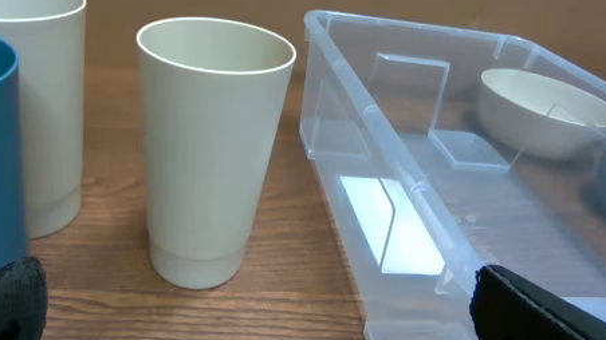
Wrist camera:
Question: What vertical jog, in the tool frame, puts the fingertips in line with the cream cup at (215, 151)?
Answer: Down: 4.4 cm.

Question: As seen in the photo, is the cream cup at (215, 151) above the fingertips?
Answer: Yes.

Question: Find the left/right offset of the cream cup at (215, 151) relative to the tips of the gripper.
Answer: Left: 2.5 cm.

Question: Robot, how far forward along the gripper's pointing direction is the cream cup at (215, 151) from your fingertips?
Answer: Roughly 13.4 cm.

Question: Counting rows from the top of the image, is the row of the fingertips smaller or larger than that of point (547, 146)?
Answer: Larger.

